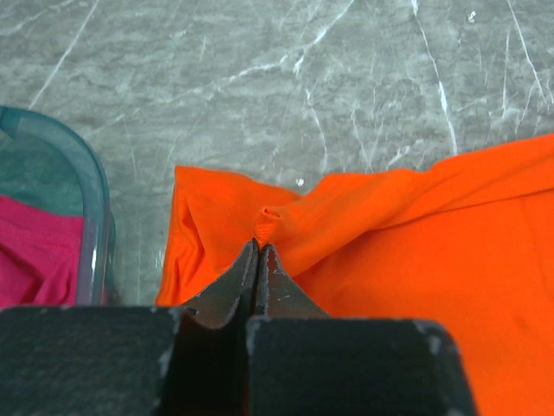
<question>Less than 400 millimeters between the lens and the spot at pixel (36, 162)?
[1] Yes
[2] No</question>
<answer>[1] Yes</answer>
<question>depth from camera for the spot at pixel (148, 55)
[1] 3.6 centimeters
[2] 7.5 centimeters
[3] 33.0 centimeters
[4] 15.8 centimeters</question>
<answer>[3] 33.0 centimeters</answer>
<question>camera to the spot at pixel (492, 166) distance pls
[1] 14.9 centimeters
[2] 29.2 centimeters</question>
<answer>[2] 29.2 centimeters</answer>
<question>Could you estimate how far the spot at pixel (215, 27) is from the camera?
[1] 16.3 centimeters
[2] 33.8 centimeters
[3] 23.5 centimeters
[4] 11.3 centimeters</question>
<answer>[2] 33.8 centimeters</answer>
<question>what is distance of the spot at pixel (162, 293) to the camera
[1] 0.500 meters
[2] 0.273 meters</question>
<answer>[2] 0.273 meters</answer>
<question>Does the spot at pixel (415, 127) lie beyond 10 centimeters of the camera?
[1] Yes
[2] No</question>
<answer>[1] Yes</answer>
